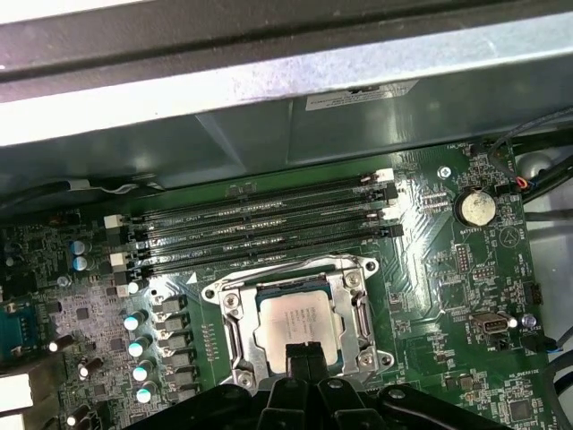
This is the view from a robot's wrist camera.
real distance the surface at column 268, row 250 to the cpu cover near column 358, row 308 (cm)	6.1
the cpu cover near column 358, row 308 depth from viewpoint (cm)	20.0
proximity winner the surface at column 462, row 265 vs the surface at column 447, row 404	surface at column 447, row 404
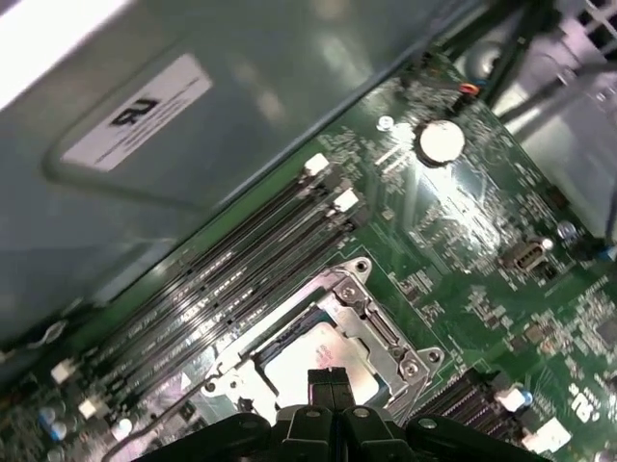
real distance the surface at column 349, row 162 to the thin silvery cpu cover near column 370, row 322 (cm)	7.7
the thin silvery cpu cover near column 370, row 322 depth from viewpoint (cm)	17.8
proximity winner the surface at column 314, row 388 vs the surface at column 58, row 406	surface at column 314, row 388
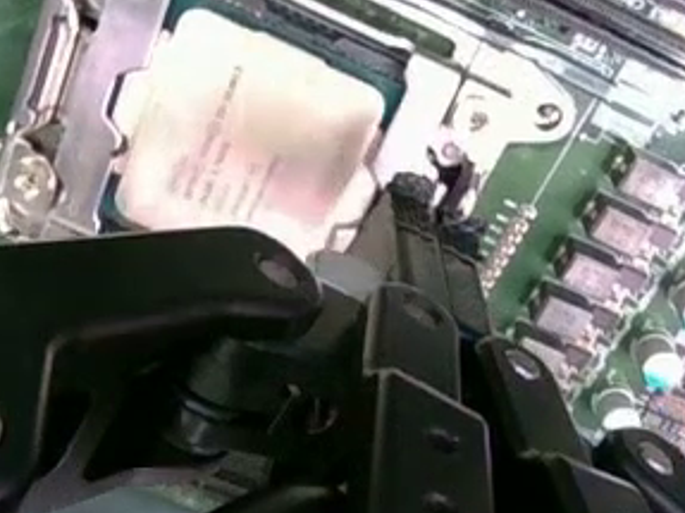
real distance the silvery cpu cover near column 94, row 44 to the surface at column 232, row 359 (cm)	8.4
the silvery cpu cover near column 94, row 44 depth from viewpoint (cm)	16.5
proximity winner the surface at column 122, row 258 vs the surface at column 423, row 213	surface at column 122, row 258
